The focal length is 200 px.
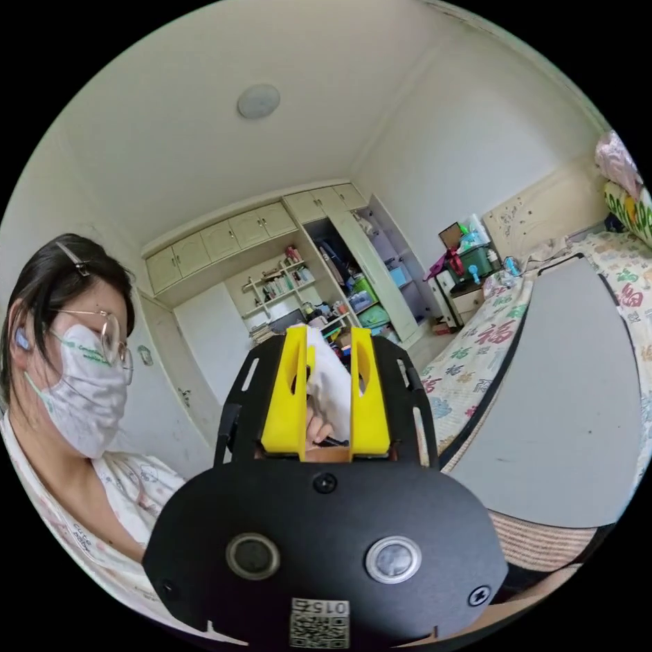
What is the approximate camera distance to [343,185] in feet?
16.842

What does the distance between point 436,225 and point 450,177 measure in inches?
47.00

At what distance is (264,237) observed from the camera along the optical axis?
4.367 meters

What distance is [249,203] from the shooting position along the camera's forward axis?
4086mm

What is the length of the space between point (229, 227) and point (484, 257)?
5645mm

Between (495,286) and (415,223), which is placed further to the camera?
(415,223)

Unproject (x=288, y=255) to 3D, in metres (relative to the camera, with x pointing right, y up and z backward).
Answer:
(-1.100, 2.068, -5.487)

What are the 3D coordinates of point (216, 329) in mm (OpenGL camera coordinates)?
(-2877, -79, -4654)

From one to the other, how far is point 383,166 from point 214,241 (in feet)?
15.260

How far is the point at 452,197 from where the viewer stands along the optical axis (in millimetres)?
3135

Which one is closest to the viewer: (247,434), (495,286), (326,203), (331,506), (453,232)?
(331,506)

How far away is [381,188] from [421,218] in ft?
4.871

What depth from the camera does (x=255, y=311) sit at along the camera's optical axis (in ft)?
16.454

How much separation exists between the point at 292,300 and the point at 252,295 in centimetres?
110.2

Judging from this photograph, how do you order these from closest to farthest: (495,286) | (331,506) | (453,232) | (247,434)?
(331,506) → (247,434) → (495,286) → (453,232)

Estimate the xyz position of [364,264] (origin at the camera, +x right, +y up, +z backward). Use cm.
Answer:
(100.9, 160.8, -494.4)

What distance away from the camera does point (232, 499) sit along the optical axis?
0.124ft

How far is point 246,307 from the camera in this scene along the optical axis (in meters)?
5.027

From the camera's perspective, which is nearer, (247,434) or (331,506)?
(331,506)

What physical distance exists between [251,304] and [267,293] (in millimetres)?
527

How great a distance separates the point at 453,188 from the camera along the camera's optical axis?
2.998 metres

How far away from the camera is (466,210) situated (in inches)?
118.64

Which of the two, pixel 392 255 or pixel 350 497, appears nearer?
pixel 350 497
